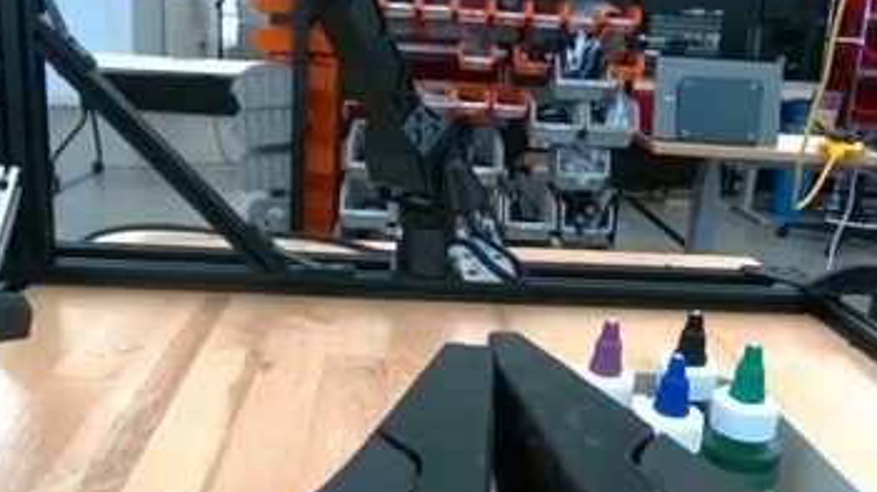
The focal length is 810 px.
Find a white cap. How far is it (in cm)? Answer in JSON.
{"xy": [745, 420], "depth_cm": 34.1}
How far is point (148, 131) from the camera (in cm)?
69.5
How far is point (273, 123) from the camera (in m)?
2.775
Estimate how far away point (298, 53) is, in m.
2.610
